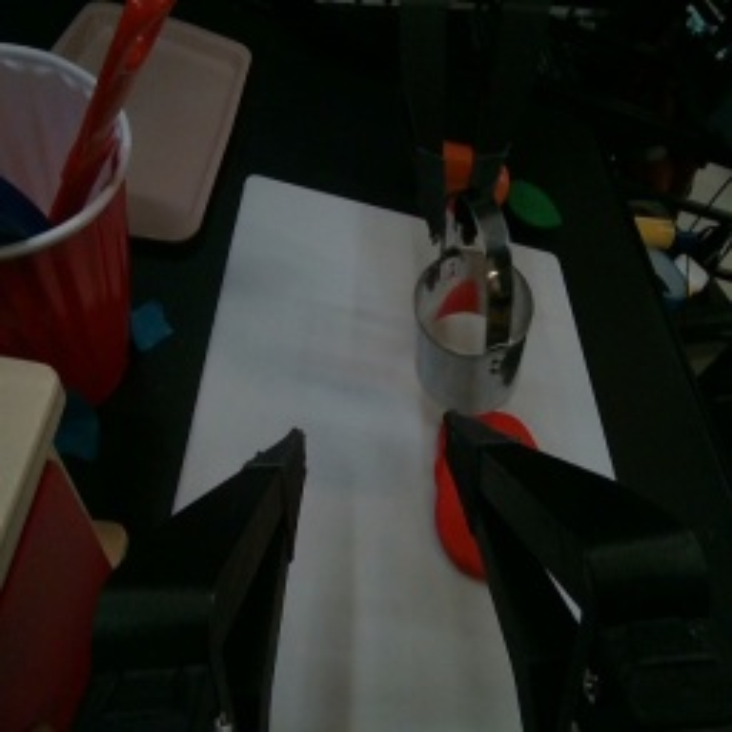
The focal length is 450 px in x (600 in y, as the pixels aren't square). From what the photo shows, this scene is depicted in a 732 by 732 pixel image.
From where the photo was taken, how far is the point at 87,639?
0.166m

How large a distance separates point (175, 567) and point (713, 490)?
0.369m

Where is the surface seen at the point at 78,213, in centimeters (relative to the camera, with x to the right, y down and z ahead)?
(-11.5, -4.7, 17.5)

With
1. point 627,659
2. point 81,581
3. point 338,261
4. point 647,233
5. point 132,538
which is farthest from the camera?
point 647,233

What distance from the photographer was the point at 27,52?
0.194 meters

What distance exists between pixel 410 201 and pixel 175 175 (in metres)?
0.184

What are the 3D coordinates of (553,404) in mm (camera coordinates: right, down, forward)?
(129, 17, 313)

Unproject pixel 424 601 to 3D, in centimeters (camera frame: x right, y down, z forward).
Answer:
(2.8, 8.9, 23.0)

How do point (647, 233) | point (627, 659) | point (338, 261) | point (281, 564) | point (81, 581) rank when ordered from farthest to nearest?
point (647, 233)
point (338, 261)
point (81, 581)
point (281, 564)
point (627, 659)

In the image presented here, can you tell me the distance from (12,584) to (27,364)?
1.79 inches

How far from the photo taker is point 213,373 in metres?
0.260

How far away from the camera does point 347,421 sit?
0.878 feet

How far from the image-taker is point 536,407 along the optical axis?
309 millimetres

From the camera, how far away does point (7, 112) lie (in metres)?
0.201

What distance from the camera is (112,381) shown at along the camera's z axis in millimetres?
236

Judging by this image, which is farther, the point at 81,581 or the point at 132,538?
the point at 132,538

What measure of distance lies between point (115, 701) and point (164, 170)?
31.5 cm

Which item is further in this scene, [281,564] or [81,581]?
[81,581]

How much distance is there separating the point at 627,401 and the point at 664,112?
454mm

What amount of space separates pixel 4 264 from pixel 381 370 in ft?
0.640

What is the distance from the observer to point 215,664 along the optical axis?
2.77 inches

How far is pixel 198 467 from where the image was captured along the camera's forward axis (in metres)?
0.233
